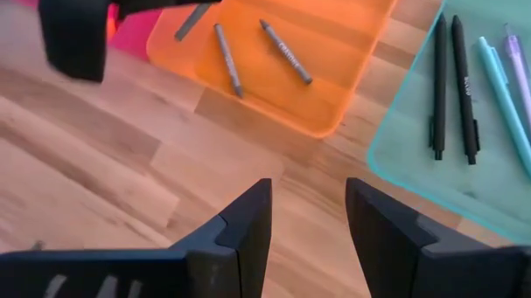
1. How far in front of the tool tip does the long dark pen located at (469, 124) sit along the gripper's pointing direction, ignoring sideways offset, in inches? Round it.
6 in
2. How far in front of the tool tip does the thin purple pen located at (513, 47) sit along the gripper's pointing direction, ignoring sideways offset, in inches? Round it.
7 in
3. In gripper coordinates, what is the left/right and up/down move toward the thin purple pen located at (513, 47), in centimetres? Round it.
21 cm to the right, 5 cm up
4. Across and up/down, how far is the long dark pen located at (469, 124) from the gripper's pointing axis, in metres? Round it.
0.16 m to the right, 0.02 m down
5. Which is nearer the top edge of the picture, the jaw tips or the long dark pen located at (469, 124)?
the long dark pen located at (469, 124)
